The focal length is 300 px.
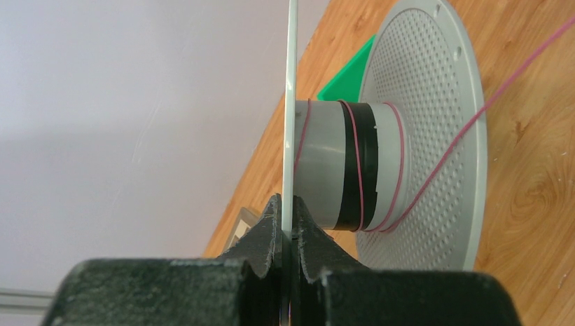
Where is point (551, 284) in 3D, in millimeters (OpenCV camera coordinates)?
(219, 101, 245)

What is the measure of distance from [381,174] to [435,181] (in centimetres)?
3.2

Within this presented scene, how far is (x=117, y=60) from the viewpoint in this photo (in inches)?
21.65

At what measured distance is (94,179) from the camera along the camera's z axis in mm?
590

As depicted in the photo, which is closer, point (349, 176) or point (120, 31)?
point (349, 176)

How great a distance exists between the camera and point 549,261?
0.250m

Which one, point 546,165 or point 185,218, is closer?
point 546,165

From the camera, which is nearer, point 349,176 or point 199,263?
point 199,263

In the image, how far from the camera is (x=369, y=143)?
156 millimetres

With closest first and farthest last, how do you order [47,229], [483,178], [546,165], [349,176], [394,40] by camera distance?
[483,178]
[349,176]
[394,40]
[546,165]
[47,229]

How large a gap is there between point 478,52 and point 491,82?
50 mm

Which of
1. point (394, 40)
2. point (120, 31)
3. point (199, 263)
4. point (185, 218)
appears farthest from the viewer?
point (185, 218)

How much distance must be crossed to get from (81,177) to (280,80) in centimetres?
45.6

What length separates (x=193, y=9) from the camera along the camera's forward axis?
1.910ft

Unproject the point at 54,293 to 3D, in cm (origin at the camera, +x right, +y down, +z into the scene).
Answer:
(-47.7, 26.7, 61.5)

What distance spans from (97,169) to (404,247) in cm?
61.4

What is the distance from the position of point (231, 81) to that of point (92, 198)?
36.7 centimetres

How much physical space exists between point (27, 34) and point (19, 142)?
180 mm

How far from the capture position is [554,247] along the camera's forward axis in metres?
0.251

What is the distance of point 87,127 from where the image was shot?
55.9cm

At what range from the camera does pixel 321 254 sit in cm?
7.9

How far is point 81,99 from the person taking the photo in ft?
1.779

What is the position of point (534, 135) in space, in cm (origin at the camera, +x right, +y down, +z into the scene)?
(24.2, -2.7, 29.2)
